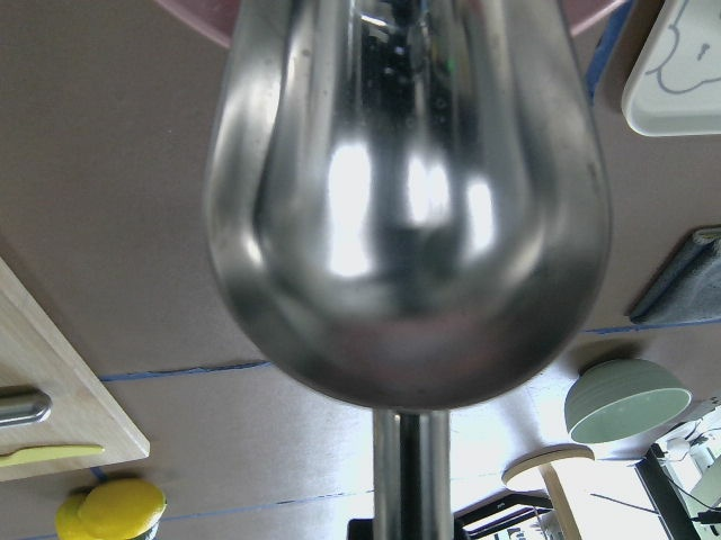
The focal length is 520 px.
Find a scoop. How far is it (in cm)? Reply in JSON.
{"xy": [407, 196], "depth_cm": 9.5}
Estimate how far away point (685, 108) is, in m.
0.32
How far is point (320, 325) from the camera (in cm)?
10.2
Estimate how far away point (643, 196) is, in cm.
37.7
